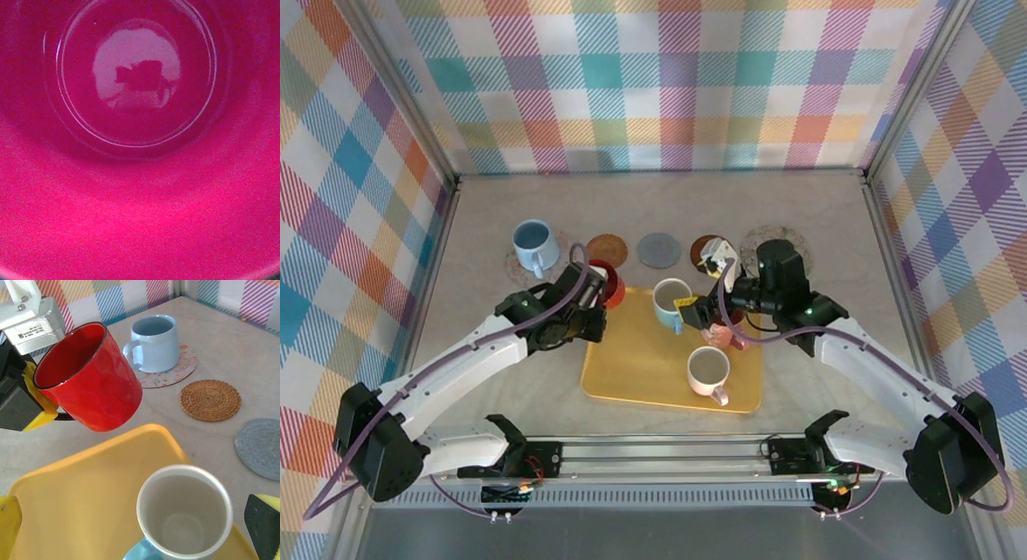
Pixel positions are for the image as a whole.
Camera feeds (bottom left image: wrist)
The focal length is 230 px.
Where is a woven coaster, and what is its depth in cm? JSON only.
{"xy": [211, 399], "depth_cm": 41.5}
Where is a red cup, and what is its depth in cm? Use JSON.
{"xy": [89, 377], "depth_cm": 19.4}
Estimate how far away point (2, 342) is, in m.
0.215
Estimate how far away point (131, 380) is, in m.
0.235
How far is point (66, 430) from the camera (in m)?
0.430
